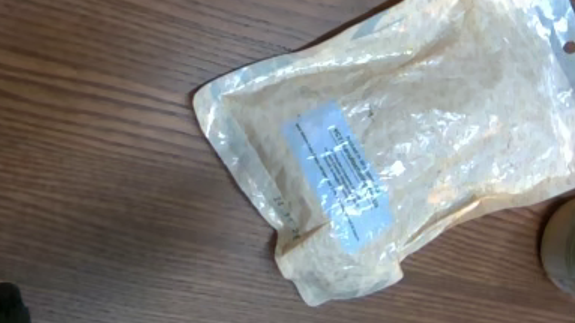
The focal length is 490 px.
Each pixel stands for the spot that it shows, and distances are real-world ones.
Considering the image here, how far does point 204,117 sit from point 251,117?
0.99 inches

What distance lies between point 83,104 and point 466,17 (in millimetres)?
221

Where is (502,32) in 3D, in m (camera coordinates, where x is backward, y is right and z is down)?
(-0.285, 0.125, -0.076)

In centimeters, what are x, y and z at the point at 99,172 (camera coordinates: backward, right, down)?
(-25.5, -10.0, 0.5)

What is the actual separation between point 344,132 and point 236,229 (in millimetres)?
81

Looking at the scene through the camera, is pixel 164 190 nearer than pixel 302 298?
Yes

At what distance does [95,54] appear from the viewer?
0.249 m

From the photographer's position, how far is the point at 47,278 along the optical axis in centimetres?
25.4

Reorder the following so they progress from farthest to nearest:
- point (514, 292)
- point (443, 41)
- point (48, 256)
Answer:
1. point (514, 292)
2. point (443, 41)
3. point (48, 256)

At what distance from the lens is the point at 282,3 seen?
272 millimetres

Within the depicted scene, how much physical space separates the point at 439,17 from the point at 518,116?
2.85 inches

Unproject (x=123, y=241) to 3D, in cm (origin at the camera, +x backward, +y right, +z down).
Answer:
(-26.2, -8.8, 4.3)

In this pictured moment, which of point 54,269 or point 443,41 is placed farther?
point 443,41

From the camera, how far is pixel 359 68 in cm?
27.3

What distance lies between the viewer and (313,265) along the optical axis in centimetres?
26.9

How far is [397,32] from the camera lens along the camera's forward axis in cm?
27.2

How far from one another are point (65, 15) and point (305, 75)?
5.13 inches

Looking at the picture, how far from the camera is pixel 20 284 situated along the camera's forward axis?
0.251 meters

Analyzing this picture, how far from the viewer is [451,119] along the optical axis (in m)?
0.270

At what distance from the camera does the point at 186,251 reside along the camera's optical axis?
272 millimetres

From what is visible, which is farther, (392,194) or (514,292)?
(514,292)

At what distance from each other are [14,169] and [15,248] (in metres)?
0.041

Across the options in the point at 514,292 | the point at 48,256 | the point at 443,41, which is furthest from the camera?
the point at 514,292
